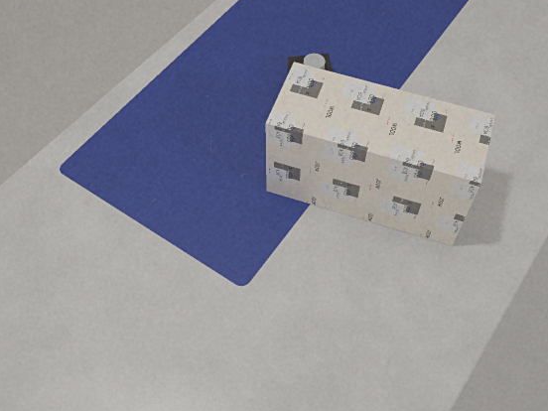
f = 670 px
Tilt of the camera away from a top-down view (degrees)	32
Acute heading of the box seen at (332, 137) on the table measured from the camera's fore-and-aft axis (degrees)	71
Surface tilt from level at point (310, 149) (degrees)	90
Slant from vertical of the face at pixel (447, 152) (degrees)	90
